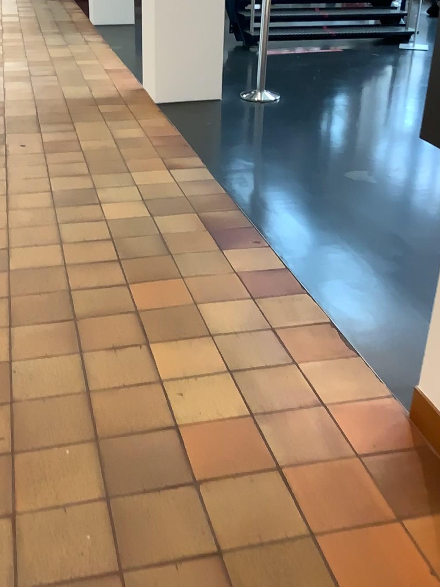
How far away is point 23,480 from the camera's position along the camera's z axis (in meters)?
2.03

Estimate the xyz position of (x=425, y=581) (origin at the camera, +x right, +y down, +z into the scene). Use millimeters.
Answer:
(494, 694, 1802)

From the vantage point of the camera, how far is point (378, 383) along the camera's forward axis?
253cm

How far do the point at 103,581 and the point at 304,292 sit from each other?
1645 millimetres

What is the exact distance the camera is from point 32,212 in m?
3.75

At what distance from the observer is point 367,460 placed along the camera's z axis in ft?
7.10

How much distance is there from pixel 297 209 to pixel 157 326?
143 centimetres

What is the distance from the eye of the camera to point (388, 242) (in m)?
3.56

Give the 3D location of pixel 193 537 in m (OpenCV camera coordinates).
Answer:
(-0.07, 0.63, 1.88)

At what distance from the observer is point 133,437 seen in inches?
87.3

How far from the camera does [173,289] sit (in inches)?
120

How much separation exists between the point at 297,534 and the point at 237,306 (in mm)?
1200

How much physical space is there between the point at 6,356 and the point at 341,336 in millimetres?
1269

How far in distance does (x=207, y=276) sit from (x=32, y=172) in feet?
5.55

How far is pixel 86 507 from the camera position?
6.42ft

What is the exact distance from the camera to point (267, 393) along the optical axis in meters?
2.44

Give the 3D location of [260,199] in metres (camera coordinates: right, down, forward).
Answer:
(0.23, -0.53, 4.02)
